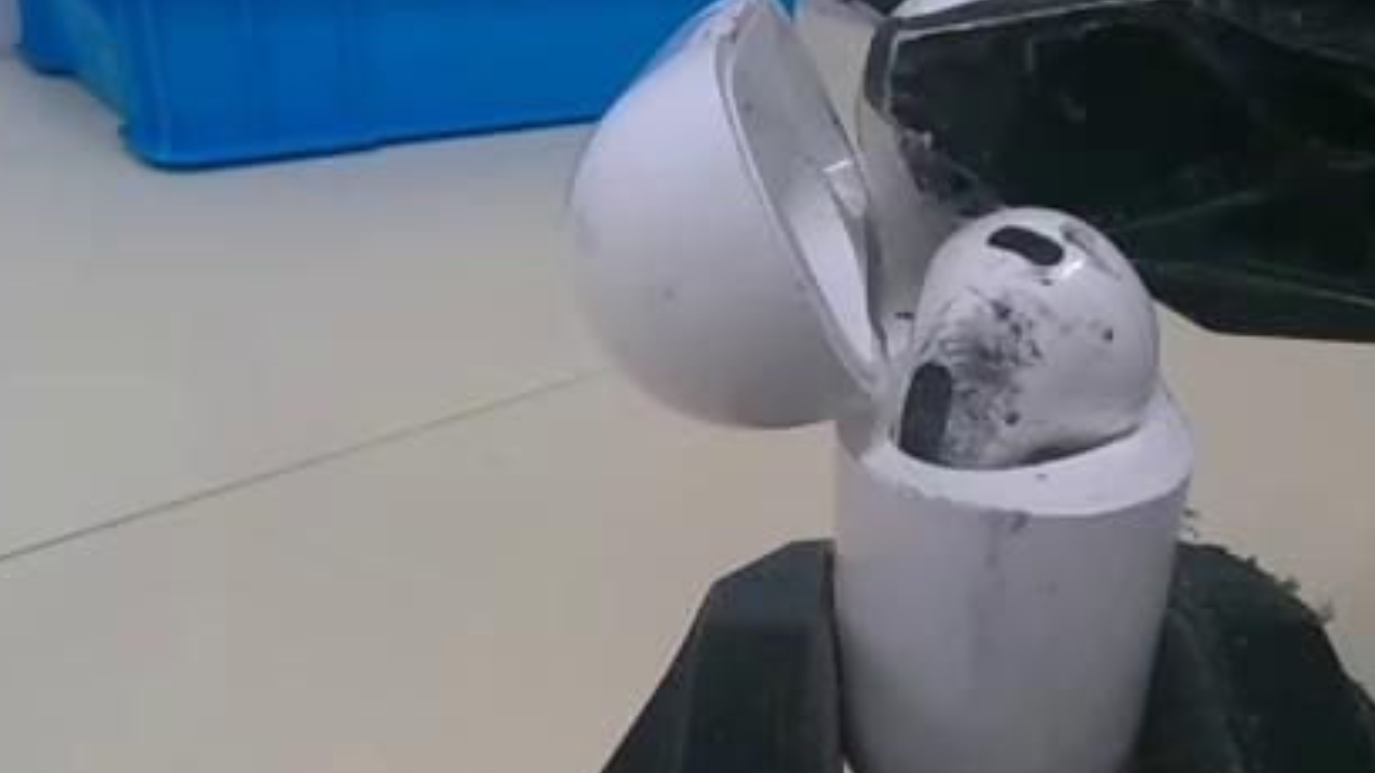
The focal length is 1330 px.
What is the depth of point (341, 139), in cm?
49.4
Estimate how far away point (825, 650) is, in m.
0.074
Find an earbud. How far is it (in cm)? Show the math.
Pixel: (1040, 341)
Edges: (1012, 466), (1062, 215)
Size in the image = sqrt((1062 - 1012)^2 + (466 - 215)^2) = 256 px
Actual size: about 1.4 cm
Distance = focal length * actual size / size in the image = 1330 * 1.4 / 256 = 7.3 cm
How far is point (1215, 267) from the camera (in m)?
0.083
